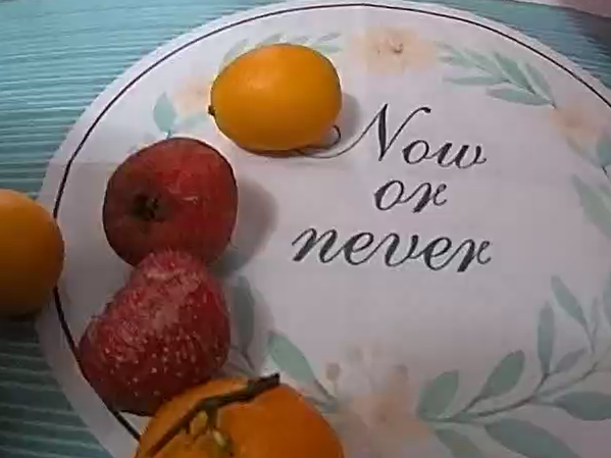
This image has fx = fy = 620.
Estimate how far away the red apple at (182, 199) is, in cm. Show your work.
True span: about 3.2 cm
Opposite edges: (104, 202), (237, 198)
Span in pixels = sqrt((237 - 104)^2 + (202 - 198)^2) = 133 px
Distance from the camera = focal length * true span / span in pixels = 620 * 3.2 / 133 = 14.9 cm
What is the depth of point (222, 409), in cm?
10.3
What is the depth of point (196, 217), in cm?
13.8
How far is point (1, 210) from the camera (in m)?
0.14
